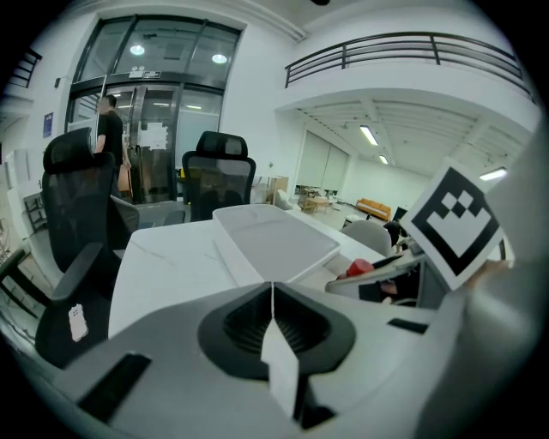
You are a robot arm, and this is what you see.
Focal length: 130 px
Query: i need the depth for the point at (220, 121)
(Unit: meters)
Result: About 2.18 metres from the camera.
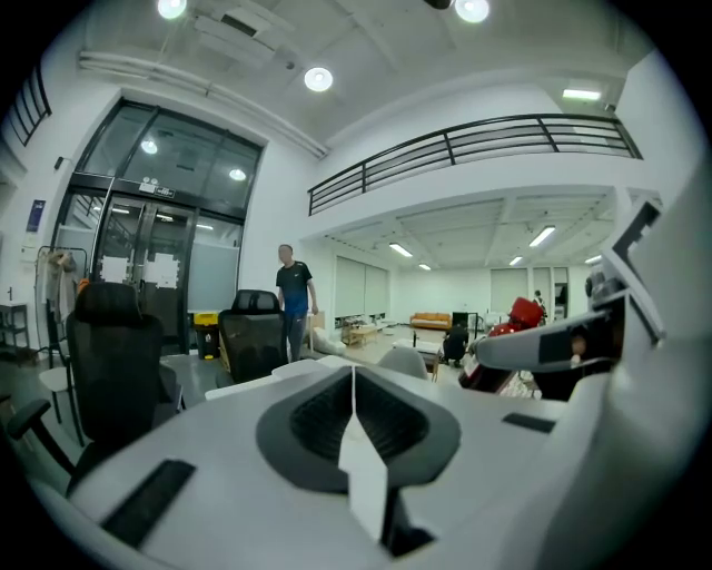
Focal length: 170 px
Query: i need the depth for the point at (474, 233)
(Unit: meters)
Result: About 3.08 metres from the camera.
